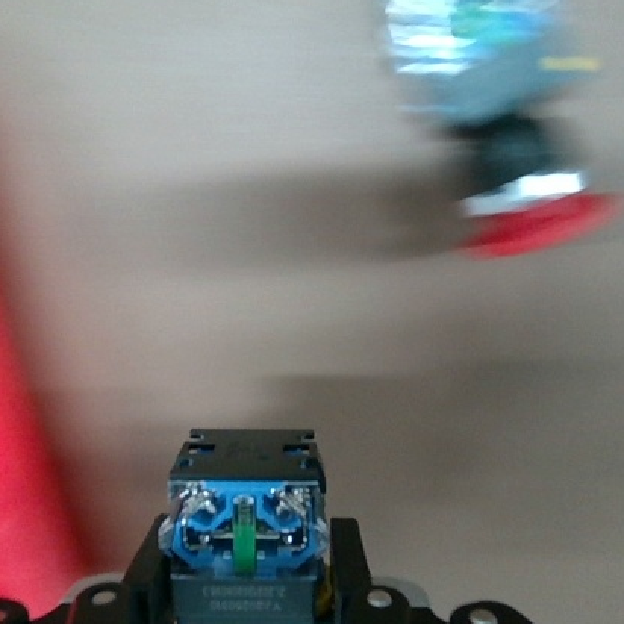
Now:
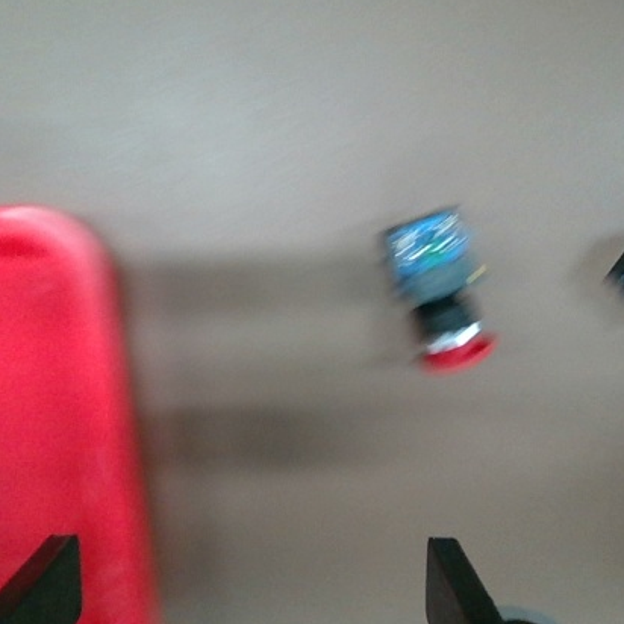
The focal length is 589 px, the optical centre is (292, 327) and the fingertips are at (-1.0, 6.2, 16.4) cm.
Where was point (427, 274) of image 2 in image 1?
[470, 71]
